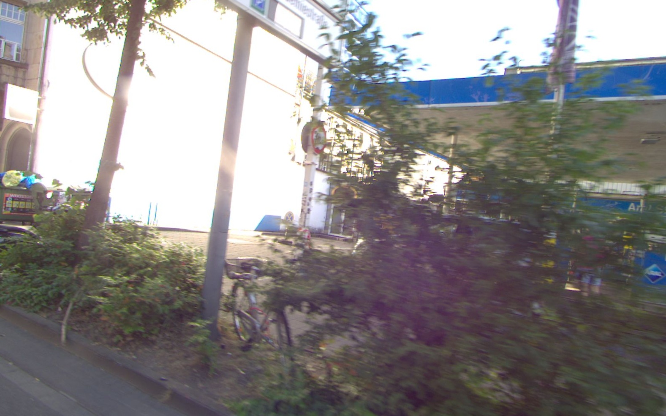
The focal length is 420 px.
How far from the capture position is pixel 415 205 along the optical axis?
3233 mm

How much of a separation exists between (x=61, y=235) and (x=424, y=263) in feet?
16.1

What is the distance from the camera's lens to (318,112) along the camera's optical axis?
297 centimetres

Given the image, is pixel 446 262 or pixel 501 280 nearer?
pixel 501 280

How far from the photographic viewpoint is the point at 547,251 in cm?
258

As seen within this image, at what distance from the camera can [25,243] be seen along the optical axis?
501 cm

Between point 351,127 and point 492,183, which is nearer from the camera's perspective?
point 492,183

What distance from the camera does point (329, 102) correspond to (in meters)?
3.32

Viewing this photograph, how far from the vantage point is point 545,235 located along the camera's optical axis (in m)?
2.57

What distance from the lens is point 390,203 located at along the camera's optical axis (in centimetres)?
288

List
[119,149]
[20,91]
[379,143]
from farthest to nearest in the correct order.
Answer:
[20,91] > [119,149] > [379,143]

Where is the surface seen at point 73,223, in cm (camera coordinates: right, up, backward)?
(-336, -19, -537)

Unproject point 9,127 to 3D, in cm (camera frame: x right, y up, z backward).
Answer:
(-1142, 272, -1472)

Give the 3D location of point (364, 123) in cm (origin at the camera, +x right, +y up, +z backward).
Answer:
(23, 59, -306)

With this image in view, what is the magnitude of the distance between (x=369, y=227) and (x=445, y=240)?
3.40ft

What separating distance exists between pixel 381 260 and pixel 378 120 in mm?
1062

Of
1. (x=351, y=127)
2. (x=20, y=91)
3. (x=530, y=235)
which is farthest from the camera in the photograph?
(x=20, y=91)

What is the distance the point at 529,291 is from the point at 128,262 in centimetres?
379

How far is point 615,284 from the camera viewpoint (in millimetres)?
2053

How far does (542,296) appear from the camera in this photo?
2205 millimetres

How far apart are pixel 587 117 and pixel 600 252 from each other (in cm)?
122

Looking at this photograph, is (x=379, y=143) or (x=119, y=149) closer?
(x=379, y=143)

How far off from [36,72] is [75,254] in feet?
40.2
